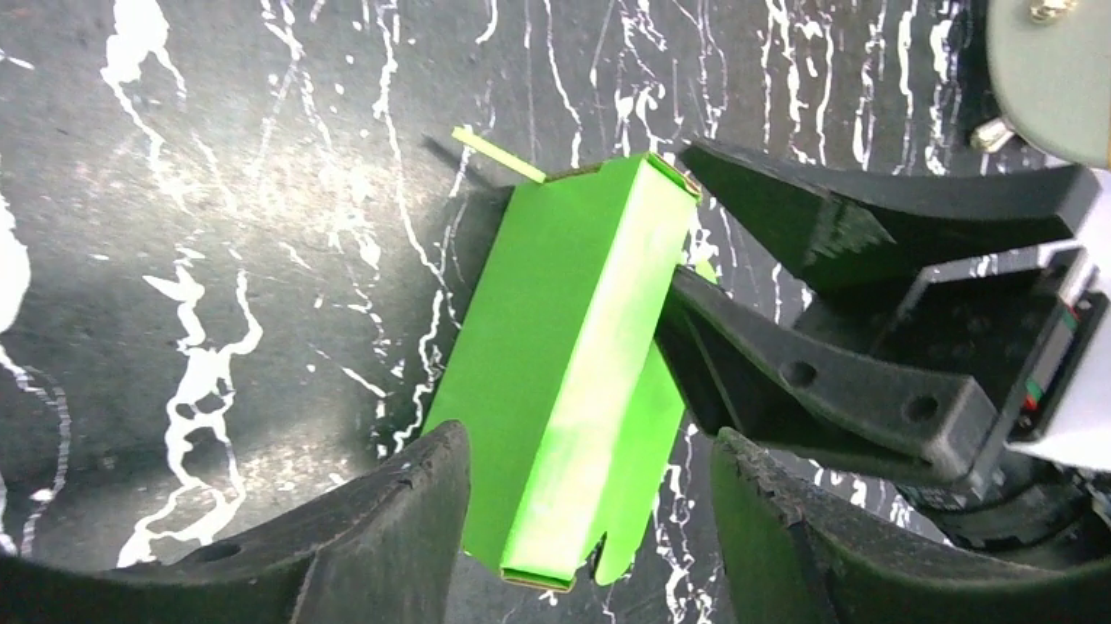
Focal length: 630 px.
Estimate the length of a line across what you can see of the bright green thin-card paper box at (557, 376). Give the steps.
Physical size ≈ 13.0 cm
Endpoints: (536, 585), (578, 169)
Apparent size = √((578 - 536)² + (585 - 169)²) = 418 px
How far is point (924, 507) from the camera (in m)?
0.214
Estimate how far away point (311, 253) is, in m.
0.201
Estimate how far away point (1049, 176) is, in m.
0.168
